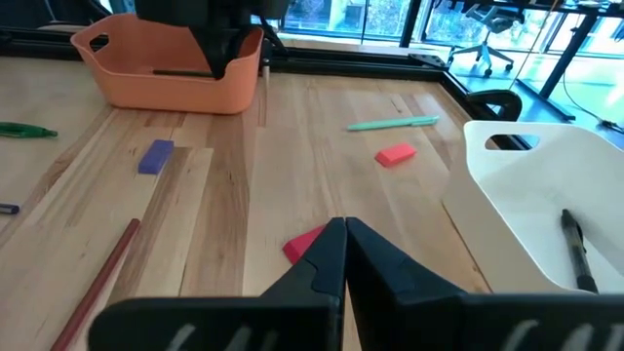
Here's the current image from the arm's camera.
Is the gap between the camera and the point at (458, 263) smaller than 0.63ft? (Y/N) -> N
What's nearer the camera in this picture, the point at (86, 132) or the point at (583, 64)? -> The point at (86, 132)
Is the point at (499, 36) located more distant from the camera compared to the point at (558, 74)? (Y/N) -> Y
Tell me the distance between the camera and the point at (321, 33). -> 11ft
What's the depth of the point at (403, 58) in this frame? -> 2ft
